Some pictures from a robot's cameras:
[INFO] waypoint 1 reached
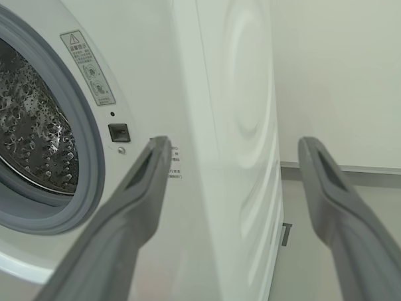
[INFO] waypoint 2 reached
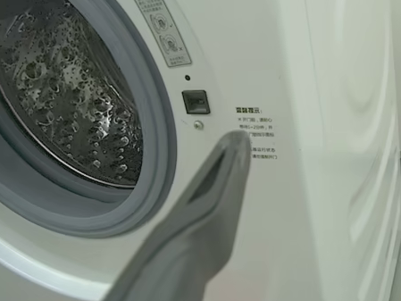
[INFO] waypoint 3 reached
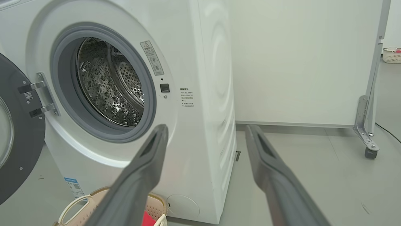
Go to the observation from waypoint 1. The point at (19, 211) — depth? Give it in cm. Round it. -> 53cm
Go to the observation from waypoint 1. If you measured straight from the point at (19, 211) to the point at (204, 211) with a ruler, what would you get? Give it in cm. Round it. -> 34cm
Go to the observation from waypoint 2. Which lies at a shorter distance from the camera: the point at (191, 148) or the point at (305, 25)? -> the point at (305, 25)
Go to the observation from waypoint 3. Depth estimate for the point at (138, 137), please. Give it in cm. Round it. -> 59cm
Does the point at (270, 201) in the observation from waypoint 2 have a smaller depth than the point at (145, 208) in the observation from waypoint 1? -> nope
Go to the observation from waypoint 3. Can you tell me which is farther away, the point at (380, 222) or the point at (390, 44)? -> the point at (390, 44)
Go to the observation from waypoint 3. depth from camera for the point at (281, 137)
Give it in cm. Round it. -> 116cm
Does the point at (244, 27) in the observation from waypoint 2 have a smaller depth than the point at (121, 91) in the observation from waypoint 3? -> yep
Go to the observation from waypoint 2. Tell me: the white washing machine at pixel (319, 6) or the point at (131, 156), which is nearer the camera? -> the white washing machine at pixel (319, 6)
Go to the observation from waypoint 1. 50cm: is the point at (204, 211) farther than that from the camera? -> nope
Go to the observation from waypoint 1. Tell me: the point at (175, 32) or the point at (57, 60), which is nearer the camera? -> the point at (175, 32)
